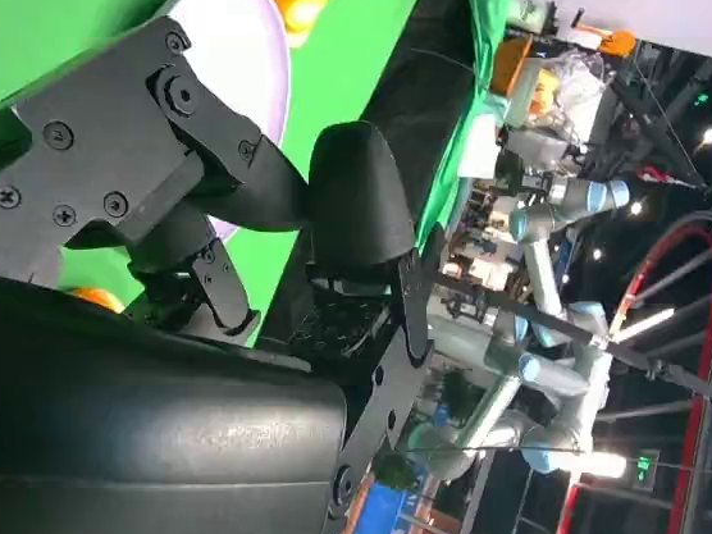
Not the pixel distance, the real one: how far is point (86, 110) from point (333, 287) (cm)?
about 6.0cm
Depth reading at point (144, 188) (cm)?
about 7.3cm
Which one is farther, camera-wise: point (333, 287) or point (123, 56)?
point (333, 287)
Determine the distance from point (217, 302) to point (363, 141). Report lengths in cm.
about 4.7cm
please estimate depth for point (86, 110)
Report lengths in cm.
about 6.5cm
Could you tell me how far apart point (140, 191) and point (123, 56) really are (cm)?
about 1.9cm
Please identify which of point (363, 141) and point (140, 191) is nearest the camera.
point (140, 191)
